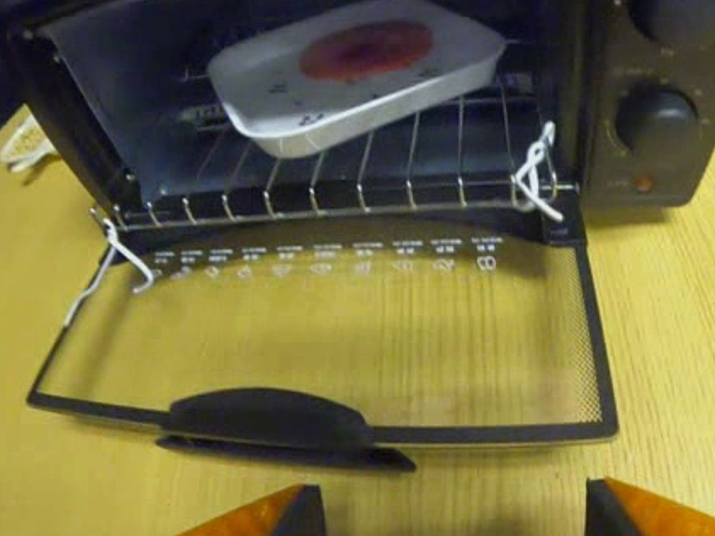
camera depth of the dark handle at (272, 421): 21.0 cm
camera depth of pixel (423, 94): 26.7 cm
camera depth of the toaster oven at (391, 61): 28.3 cm
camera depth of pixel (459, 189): 25.3 cm
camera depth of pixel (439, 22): 30.0 cm
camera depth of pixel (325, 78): 28.7 cm
